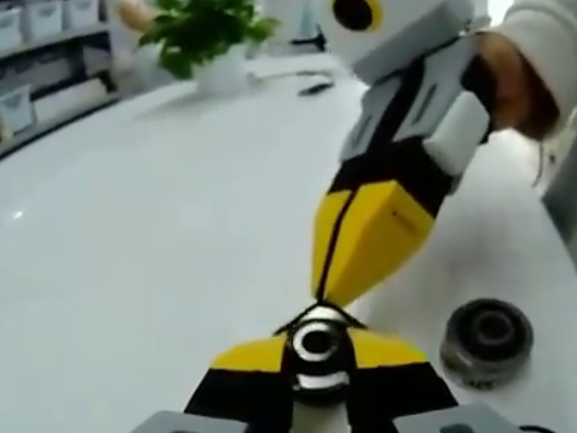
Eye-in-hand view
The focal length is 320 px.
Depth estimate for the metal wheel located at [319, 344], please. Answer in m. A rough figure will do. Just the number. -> 0.13
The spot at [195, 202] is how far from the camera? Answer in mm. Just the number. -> 286
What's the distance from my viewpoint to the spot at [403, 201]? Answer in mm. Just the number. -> 108
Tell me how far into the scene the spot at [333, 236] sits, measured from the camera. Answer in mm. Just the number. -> 127
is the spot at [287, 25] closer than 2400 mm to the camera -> no
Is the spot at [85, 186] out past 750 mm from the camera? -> no
